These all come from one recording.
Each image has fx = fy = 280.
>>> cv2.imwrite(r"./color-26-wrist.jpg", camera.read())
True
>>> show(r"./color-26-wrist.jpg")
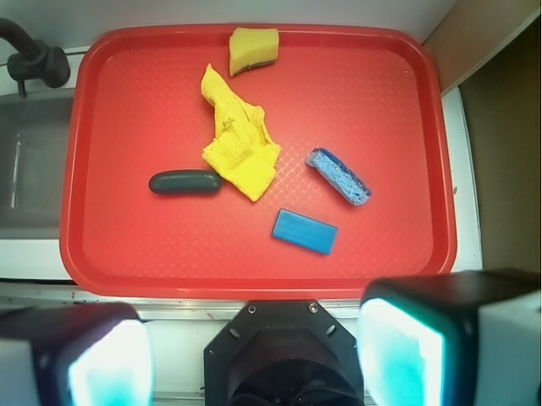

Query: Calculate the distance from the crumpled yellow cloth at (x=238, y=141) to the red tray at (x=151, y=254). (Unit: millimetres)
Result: 144 mm
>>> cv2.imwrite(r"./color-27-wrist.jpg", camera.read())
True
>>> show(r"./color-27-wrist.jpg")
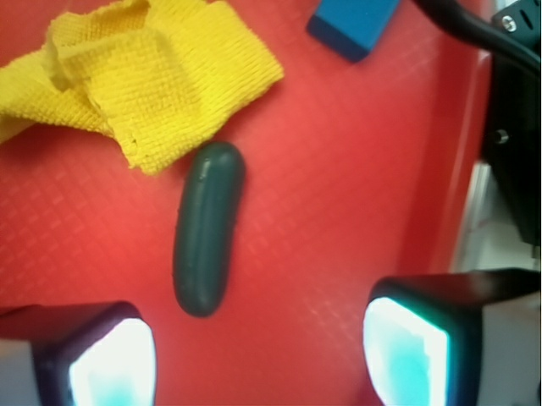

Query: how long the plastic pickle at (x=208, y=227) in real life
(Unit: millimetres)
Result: 75 mm
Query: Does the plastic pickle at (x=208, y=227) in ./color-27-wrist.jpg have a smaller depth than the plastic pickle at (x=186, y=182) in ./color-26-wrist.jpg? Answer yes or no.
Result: Yes
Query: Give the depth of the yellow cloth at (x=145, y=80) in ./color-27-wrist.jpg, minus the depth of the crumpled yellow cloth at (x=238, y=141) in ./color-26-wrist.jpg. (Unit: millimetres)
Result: -173 mm
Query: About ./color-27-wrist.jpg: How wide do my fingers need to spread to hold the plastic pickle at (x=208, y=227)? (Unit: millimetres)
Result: 23 mm
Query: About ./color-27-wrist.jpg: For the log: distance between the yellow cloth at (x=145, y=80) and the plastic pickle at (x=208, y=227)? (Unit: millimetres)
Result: 58 mm
